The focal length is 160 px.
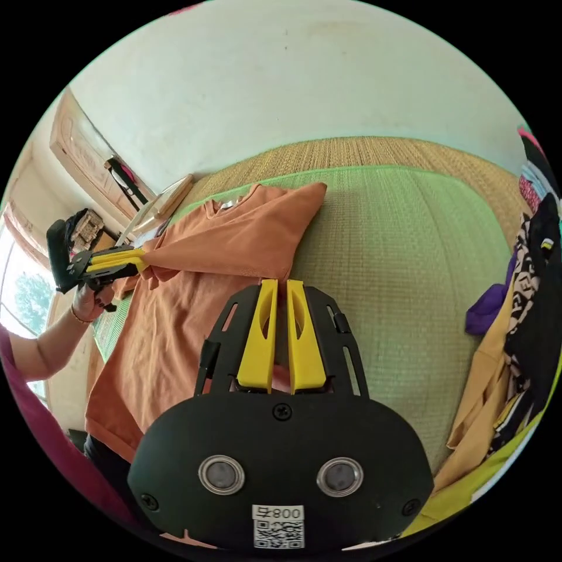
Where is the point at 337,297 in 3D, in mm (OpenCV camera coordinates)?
(75, 18, 221)

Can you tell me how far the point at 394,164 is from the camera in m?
0.300

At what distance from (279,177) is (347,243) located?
32.3 centimetres

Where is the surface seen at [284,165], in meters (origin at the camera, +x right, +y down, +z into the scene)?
(0.002, -0.385, 0.448)

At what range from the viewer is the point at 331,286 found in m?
0.232

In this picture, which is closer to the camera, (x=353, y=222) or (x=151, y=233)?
(x=353, y=222)

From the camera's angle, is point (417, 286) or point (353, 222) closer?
point (417, 286)

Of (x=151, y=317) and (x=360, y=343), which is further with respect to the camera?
(x=151, y=317)

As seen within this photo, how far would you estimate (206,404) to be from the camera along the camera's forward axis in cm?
4.4

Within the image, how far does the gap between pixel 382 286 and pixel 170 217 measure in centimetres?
85.1

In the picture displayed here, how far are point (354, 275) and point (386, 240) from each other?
0.280ft

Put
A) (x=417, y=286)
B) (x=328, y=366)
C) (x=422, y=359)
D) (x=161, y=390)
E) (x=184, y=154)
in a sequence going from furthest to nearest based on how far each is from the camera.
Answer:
(x=184, y=154), (x=161, y=390), (x=417, y=286), (x=422, y=359), (x=328, y=366)

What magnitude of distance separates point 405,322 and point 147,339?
0.539 meters

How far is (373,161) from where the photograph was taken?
330 millimetres

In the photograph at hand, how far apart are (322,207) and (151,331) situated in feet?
1.652

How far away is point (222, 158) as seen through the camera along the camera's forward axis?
0.617 m

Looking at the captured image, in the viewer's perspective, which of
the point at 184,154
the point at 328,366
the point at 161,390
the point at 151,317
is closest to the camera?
the point at 328,366

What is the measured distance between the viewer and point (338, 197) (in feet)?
1.011

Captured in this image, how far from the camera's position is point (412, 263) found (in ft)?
0.648

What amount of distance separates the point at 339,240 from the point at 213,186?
1.988 feet

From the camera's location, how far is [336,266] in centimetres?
24.3

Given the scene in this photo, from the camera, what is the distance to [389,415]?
40 mm

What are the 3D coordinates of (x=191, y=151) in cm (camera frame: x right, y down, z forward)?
(-46.8, -67.5, 58.1)
